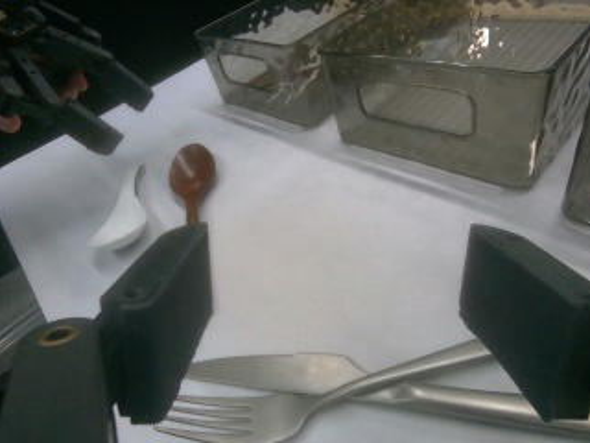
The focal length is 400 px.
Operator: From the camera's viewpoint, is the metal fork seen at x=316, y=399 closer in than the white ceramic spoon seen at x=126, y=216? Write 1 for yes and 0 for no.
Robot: 1
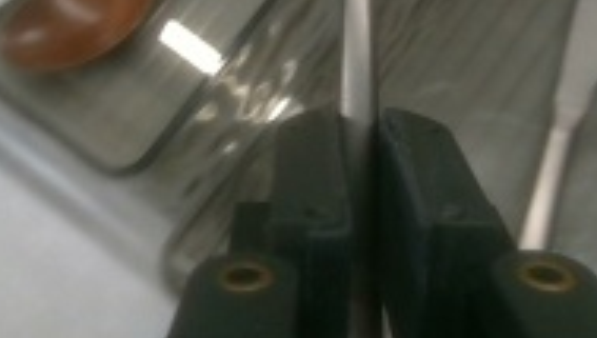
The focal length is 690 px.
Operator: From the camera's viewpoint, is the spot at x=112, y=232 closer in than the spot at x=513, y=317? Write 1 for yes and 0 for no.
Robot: 0
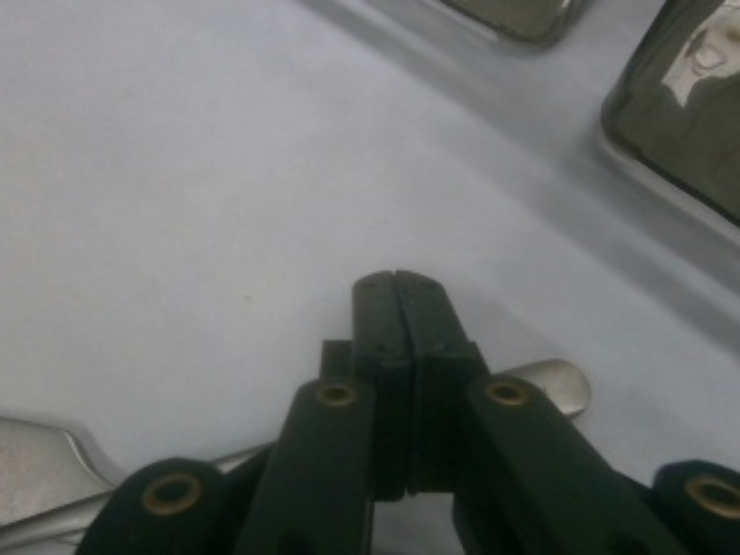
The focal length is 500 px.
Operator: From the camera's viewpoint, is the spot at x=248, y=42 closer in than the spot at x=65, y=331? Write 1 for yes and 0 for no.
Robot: 0
